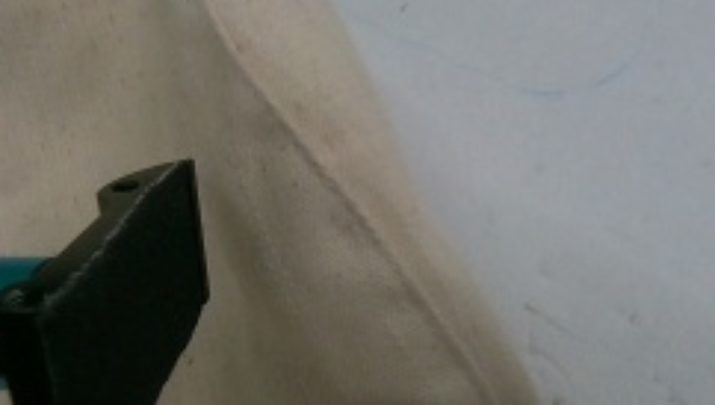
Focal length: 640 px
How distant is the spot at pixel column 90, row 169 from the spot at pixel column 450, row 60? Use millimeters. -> 114 millimeters
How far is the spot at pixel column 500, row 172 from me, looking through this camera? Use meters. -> 0.183 meters
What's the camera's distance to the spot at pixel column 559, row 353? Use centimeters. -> 15.6 centimeters
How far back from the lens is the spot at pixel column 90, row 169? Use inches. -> 7.3 inches
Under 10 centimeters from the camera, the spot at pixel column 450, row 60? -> no
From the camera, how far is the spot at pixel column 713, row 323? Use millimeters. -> 159 millimeters
